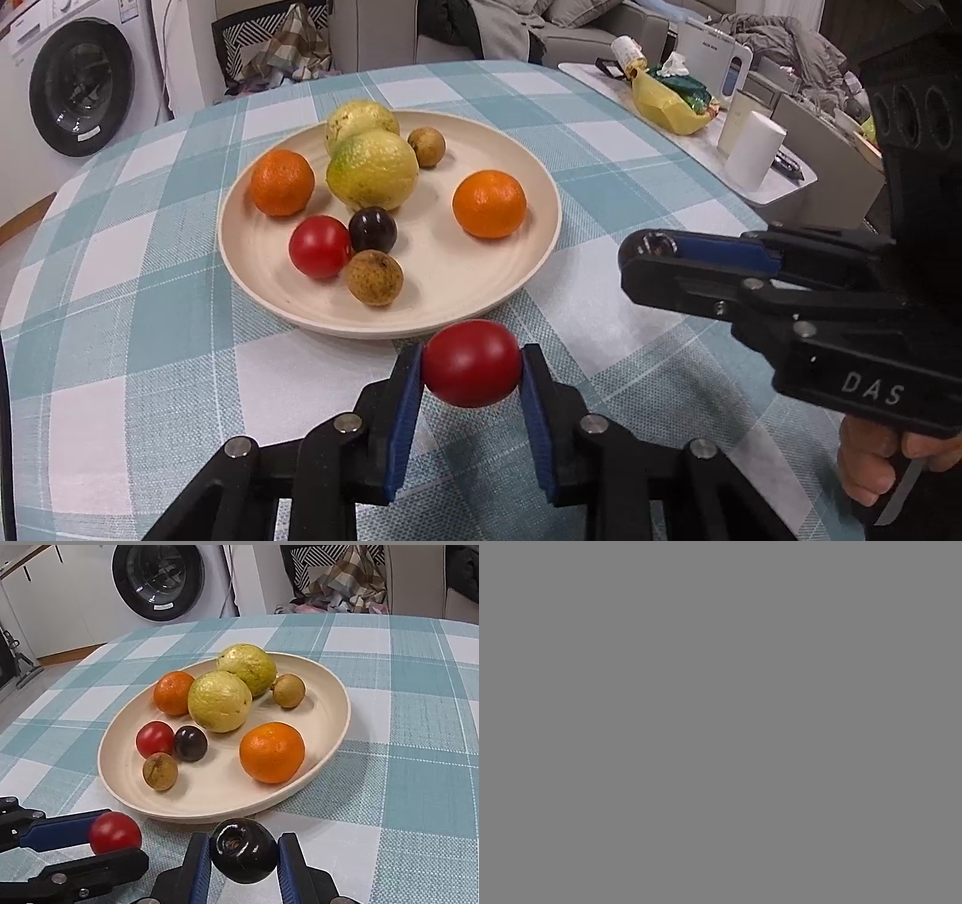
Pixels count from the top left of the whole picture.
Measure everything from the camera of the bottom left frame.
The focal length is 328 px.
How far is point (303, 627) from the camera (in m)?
0.420
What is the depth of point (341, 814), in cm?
19.6
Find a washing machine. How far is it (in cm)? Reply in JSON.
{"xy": [158, 571], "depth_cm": 143.5}
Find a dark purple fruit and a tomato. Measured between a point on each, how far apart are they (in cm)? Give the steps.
Dark purple fruit: at (245, 858), depth ≈ 11.7 cm
Tomato: at (115, 832), depth ≈ 16.7 cm
Difference across the image ≈ 7.0 cm
Depth difference = 16.7 - 11.7 = 5.0 cm
Distance = √(difference across the image² + depth difference²) = √(7.0² + 5.0²) = 8.6 cm
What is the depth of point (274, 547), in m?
1.402
